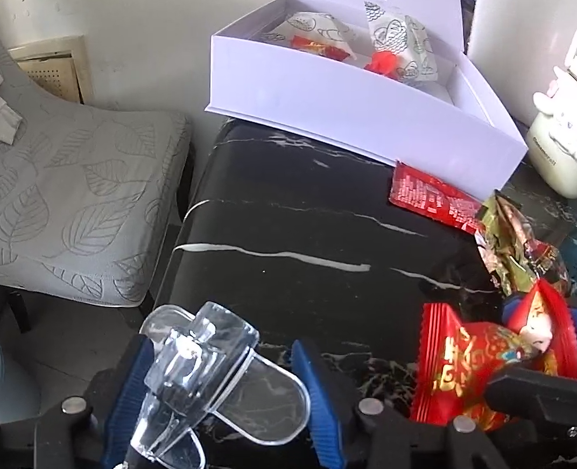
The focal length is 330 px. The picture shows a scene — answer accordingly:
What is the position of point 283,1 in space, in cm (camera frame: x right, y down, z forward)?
(0.9, -26.4, 30.9)

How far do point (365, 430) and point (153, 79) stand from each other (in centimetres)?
79.6

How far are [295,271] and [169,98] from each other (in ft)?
2.336

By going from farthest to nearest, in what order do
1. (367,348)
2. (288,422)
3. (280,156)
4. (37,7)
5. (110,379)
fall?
(37,7), (280,156), (367,348), (288,422), (110,379)

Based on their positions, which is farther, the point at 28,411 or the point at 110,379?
the point at 28,411

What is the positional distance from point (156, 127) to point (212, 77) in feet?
1.743

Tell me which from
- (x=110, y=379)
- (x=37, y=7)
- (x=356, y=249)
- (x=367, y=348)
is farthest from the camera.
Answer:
(x=37, y=7)

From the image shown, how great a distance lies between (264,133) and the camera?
8.51 inches

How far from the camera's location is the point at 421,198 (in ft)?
0.644

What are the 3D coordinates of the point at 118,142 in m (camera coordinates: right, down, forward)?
(-0.345, -0.197, 0.605)

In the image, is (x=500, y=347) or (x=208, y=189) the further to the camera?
(x=208, y=189)

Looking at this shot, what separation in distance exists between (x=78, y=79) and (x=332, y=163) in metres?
0.771

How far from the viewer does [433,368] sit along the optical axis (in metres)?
0.102

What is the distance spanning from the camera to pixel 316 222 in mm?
175

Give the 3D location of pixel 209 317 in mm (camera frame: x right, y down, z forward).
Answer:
(-28, 30, 115)

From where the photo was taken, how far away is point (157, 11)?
1.765 ft

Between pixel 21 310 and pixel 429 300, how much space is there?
984mm

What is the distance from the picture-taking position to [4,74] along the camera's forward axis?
462 millimetres

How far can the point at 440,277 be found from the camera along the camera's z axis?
6.61 inches

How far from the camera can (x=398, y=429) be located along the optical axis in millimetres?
68

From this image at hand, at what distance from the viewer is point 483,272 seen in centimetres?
17.7

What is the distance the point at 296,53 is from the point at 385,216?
10.8 centimetres

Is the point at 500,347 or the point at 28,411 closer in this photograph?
the point at 500,347
